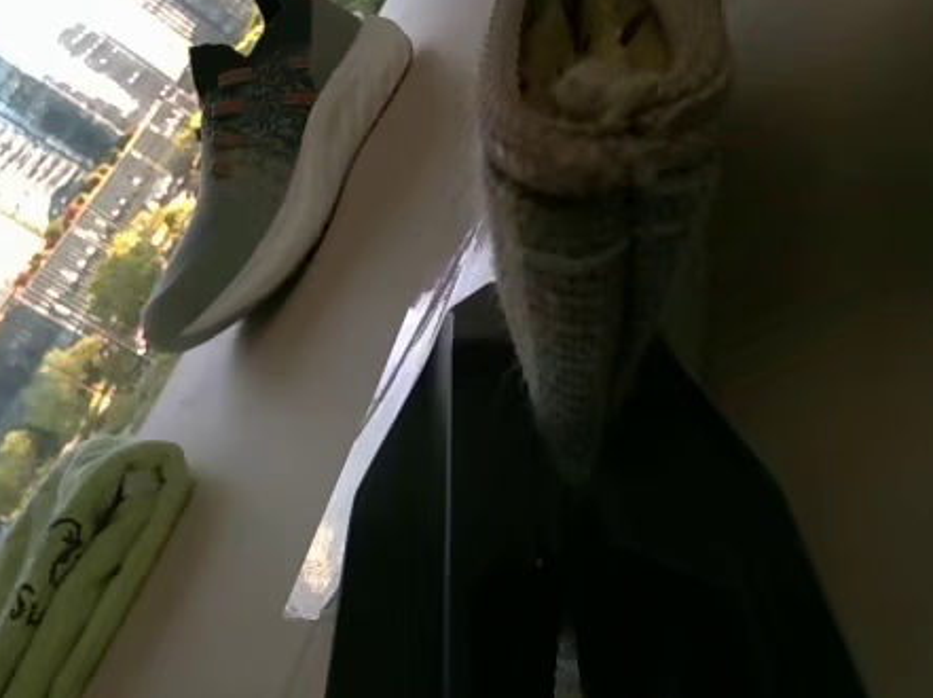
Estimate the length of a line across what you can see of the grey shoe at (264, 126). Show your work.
Real span ≈ 23.0 cm
Edge pixels: (154, 345), (328, 1)
Span in pixels = √((328 - 154)² + (345 - 1)²) = 386 px
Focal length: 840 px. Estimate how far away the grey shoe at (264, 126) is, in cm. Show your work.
Distance = focal length · real span / span in pixels = 840 · 23.0 / 386 = 50.1 cm
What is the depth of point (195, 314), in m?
0.449
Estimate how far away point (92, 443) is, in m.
0.422
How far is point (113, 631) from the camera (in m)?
0.372
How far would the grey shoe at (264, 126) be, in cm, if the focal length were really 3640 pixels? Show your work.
Distance = focal length · real span / span in pixels = 3640 · 23.0 / 386 = 216.9 cm
